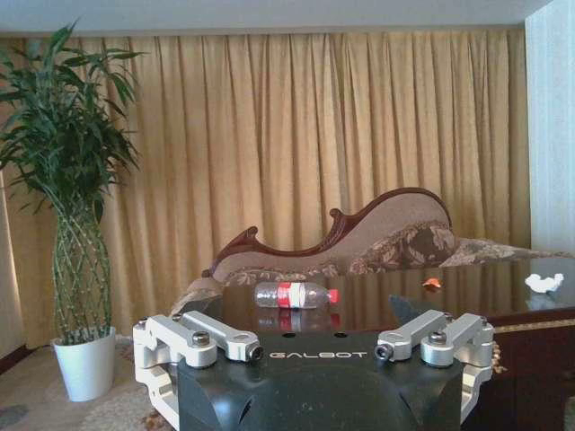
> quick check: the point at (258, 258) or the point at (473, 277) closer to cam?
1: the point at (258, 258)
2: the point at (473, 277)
2: the point at (473, 277)
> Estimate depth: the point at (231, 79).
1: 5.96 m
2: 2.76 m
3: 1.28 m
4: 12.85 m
2: 2.76 m
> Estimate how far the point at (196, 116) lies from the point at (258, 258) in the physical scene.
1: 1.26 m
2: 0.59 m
1: 1.26 m
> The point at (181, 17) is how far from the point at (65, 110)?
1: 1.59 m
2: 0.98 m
2: 0.98 m
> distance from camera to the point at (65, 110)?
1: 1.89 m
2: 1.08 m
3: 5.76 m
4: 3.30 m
1: 1.89 m
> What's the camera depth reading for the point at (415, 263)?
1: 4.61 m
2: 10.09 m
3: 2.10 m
3: 2.10 m
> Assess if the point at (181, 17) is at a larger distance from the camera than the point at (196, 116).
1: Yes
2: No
2: No
